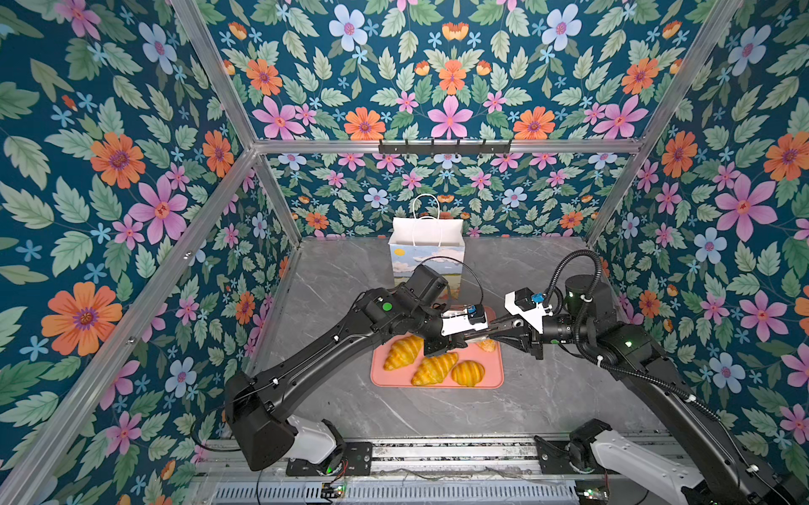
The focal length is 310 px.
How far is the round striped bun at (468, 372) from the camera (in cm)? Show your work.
Real span ≈ 8.9 cm
Endpoints: (454, 365), (483, 380)
Span in the image = √((483 − 454)² + (380 − 365)²) = 33 px
Depth = focal length × real span / span in the image = 310 × 8.9 / 33 = 83.6 cm
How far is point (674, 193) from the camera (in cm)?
85.3
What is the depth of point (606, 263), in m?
1.174
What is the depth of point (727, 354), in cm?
71.5
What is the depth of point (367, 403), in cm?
84.9
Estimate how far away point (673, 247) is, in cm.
86.1
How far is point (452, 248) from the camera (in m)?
0.851
